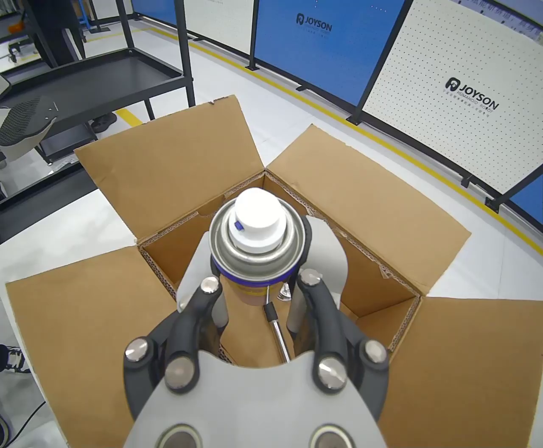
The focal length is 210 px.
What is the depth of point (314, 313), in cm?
7.6
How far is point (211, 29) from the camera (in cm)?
239.2
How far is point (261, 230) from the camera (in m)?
0.07
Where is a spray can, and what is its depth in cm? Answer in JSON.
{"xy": [256, 231], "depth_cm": 7.5}
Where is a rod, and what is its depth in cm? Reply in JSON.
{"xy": [277, 328], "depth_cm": 34.8}
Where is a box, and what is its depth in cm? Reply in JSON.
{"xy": [170, 170], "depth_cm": 26.4}
